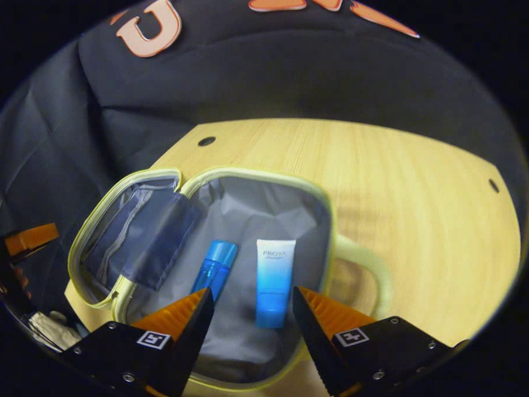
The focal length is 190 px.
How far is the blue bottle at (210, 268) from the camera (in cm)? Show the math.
Real size ≈ 3.7 cm
Opposite edges: (201, 264), (228, 276)
Apparent size = sqrt((228 - 201)^2 + (276 - 264)^2) = 30 px
Distance = focal length * real size / apparent size = 190 * 3.7 / 30 = 23.4 cm
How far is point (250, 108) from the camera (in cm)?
48.2
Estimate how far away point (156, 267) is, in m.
0.233
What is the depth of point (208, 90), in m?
0.410
